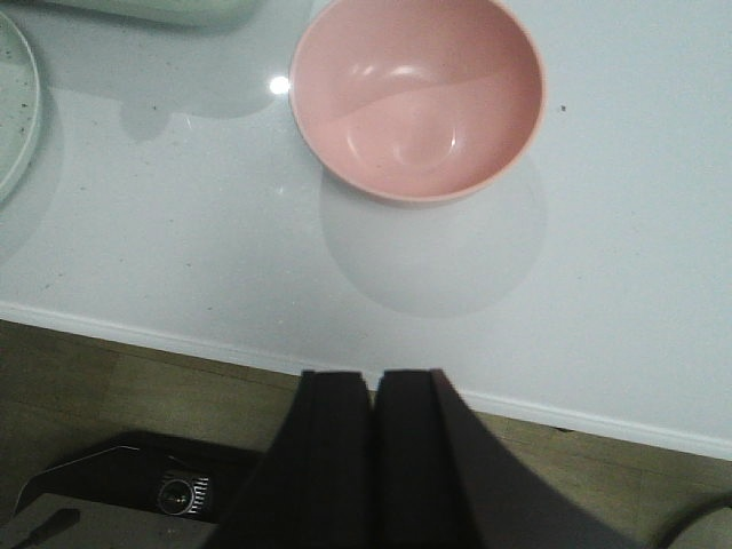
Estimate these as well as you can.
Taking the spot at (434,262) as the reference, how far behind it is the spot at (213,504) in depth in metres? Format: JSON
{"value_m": 0.568}
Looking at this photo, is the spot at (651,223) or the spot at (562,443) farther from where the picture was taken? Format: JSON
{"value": "spot at (562,443)"}
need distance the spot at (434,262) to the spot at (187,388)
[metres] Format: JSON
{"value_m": 0.884}
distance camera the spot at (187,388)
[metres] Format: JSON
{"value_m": 1.079}
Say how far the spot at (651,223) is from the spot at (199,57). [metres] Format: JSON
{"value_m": 0.296}
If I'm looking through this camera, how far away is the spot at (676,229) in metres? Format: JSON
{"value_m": 0.329}
